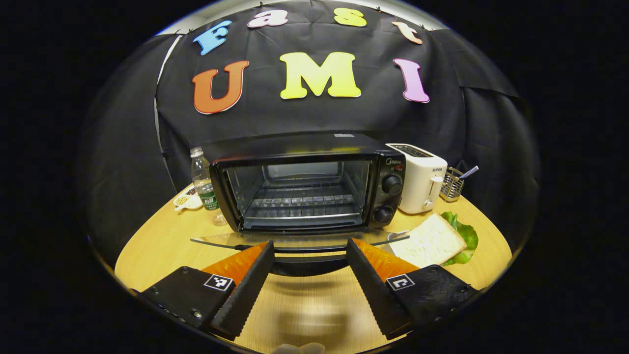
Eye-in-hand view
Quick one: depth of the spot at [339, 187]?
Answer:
41.2 cm
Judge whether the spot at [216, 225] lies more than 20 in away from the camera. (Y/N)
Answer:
N
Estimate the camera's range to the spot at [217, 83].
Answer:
48.2 cm
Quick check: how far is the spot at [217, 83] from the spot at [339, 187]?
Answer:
72.7 cm
